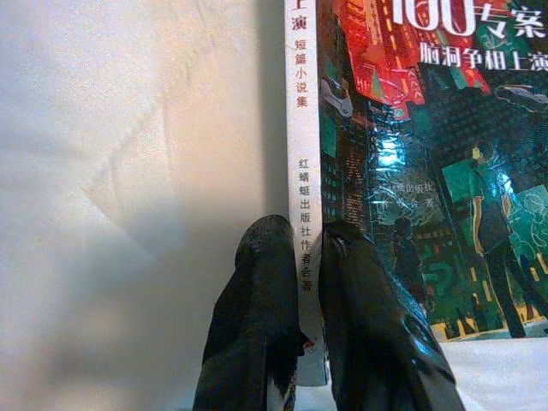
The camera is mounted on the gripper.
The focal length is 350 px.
Work out how far the point at (444, 318) is from the camera's viewpoint. Answer in a sentence.
It's roughly 11.9 centimeters from the lens.

Along the viewing direction, how far away is the point at (432, 266)? Answer in a sentence.
The depth is 11.8 centimeters.

Of the two, the point at (40, 122) and the point at (410, 307), which is closest to the camera? Answer in a sentence.
The point at (410, 307) is nearer the lens.

Which has the lower depth value, the point at (222, 312) or the point at (152, 46)? Answer in a sentence.
The point at (222, 312) is closer.

Checking: how far is the point at (410, 307) from the point at (222, 312)? Tell me briefly.
approx 3.6 centimeters

